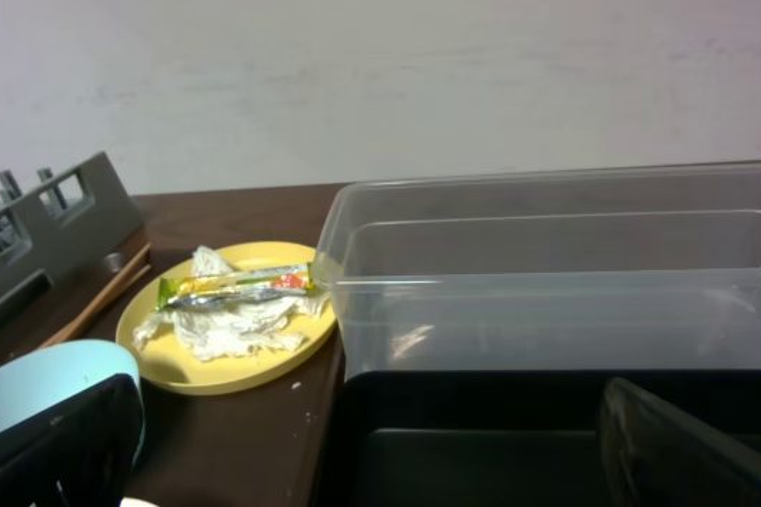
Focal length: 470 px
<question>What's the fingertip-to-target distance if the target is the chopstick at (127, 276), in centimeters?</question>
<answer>42.1cm</answer>
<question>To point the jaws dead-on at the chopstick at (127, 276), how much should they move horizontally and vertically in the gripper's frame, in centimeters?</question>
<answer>23.1cm left, then 13.9cm down</answer>
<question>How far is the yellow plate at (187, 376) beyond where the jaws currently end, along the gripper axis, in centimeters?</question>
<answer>19.1cm</answer>
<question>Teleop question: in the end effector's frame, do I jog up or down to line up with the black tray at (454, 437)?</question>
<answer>Down</answer>
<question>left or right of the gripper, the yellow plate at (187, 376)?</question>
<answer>Left</answer>
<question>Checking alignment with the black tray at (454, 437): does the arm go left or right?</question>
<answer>Right</answer>
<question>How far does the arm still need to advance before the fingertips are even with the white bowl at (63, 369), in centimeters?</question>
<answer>18.1cm</answer>
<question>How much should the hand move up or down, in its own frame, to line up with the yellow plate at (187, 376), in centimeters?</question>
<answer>15.0cm down</answer>
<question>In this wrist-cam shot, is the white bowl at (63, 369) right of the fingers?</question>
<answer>No</answer>
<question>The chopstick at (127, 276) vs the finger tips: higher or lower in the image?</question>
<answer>Higher</answer>
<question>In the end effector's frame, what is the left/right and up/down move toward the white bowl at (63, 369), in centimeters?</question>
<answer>20.8cm left, then 13.6cm down</answer>
